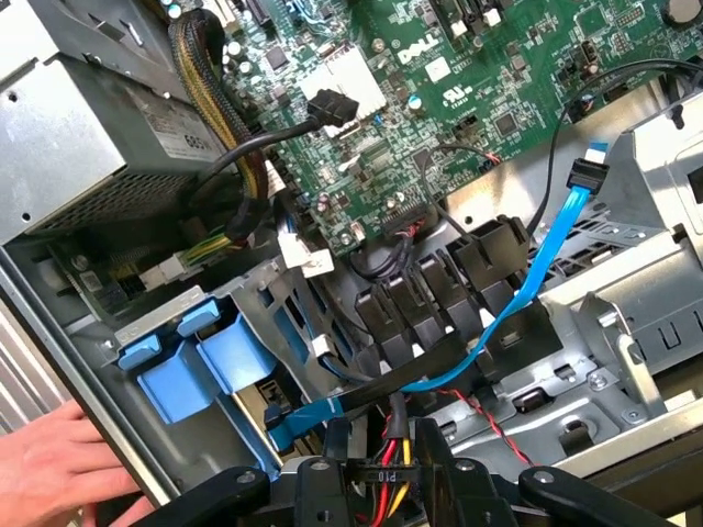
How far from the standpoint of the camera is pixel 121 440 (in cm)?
17.7

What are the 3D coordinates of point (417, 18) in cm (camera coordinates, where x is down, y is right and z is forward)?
(-16.3, 4.4, 27.9)

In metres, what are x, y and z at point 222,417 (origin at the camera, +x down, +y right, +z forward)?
(0.086, -0.074, 0.248)

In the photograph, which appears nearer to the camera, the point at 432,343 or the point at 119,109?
the point at 119,109

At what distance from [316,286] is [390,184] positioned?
93 millimetres

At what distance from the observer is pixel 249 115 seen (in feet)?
0.97

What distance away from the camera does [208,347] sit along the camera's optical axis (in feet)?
0.59

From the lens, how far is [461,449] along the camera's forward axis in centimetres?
22.7

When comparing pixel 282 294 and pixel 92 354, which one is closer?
pixel 92 354

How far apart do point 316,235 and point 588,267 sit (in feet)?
0.53

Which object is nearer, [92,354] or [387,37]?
[92,354]

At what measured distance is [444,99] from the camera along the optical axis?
28.8cm

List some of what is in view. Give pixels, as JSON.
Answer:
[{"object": "black plug", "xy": [385, 475]}, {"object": "light blue data cable", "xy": [538, 265]}]

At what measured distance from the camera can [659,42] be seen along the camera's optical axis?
274 mm

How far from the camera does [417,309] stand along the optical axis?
238mm

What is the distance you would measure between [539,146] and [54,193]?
11.44 inches

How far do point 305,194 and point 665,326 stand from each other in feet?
0.74

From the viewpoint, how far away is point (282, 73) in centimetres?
29.0
